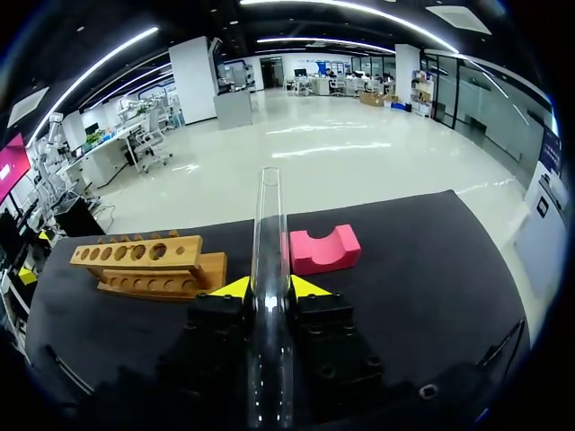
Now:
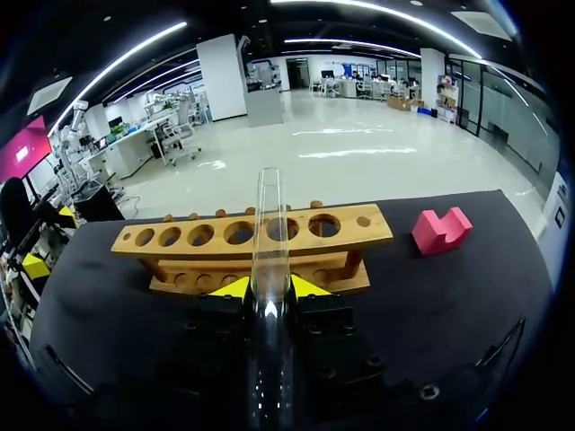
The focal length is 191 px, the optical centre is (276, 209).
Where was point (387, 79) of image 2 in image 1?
[361, 75]
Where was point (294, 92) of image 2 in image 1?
[268, 92]
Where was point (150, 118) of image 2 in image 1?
[124, 125]
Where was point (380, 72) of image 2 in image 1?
[355, 68]
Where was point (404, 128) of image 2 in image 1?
[377, 124]
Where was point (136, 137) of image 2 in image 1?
[110, 146]
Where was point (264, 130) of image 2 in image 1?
[234, 132]
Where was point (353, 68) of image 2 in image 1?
[327, 66]
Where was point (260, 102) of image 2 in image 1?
[230, 105]
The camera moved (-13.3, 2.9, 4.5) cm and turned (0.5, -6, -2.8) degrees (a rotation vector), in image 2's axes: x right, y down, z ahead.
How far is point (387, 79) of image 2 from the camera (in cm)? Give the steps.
Match in image 1: (361, 75)
Lens distortion: too large to triangulate
Depth by eye ≈ 461.8 cm
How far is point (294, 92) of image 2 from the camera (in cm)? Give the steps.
Match in image 1: (268, 92)
Lens distortion: too large to triangulate
Depth by eye ≈ 536.2 cm
